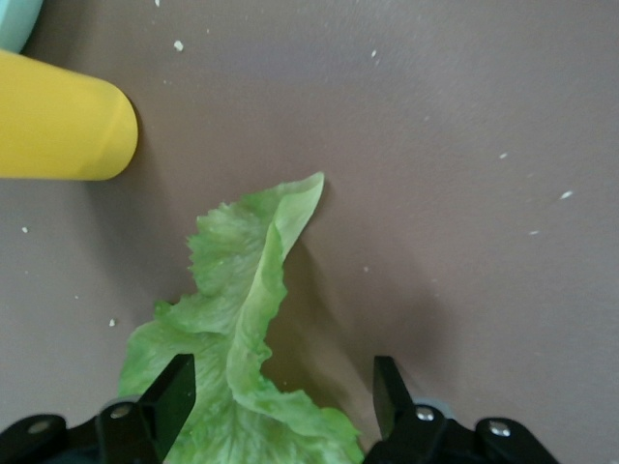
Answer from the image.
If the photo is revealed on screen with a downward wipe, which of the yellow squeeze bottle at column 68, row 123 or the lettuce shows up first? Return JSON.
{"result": "the yellow squeeze bottle"}
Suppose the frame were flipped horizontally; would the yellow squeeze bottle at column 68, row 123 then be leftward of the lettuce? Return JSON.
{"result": "no"}
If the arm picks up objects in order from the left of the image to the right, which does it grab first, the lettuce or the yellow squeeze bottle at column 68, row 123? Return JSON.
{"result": "the yellow squeeze bottle"}
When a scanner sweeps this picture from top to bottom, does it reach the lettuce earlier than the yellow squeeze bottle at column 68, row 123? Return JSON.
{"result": "no"}
